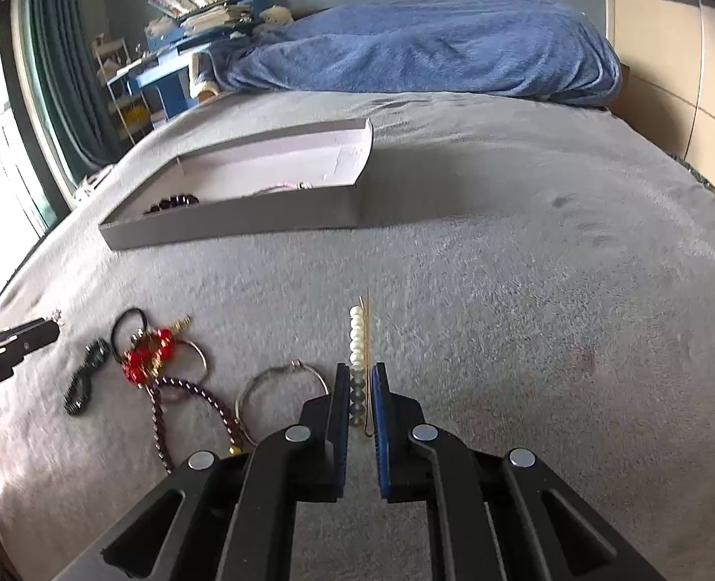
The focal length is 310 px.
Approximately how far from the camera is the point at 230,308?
0.630 feet

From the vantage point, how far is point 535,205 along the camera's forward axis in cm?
24.4

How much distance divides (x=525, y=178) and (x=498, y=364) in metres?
0.24

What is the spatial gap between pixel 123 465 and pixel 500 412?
203 mm

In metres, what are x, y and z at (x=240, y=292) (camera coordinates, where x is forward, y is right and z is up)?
(0.202, -0.080, -0.001)

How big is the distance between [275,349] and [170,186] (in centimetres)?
35.3

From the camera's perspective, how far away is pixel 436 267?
0.20 meters

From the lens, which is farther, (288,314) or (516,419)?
(288,314)

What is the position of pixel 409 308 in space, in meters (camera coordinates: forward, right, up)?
(0.177, 0.030, -0.010)

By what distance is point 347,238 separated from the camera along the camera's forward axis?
230mm

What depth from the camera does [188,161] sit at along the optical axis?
38.5cm

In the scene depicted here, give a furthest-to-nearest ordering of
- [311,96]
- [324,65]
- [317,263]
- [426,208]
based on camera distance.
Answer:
[324,65] > [311,96] > [426,208] > [317,263]

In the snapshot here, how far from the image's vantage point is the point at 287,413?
140 millimetres

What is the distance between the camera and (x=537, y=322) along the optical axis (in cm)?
15.8

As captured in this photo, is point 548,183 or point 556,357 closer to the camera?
point 556,357

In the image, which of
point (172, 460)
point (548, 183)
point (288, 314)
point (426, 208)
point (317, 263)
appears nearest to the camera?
point (172, 460)

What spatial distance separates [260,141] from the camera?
0.37 m

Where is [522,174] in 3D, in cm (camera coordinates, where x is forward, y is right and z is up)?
(29.1, 18.1, 12.9)

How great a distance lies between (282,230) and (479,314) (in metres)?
0.16

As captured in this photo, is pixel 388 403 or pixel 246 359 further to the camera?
pixel 246 359

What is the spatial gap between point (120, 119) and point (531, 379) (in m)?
2.46

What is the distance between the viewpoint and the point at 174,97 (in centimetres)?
143.0

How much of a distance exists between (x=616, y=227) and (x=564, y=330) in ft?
0.54
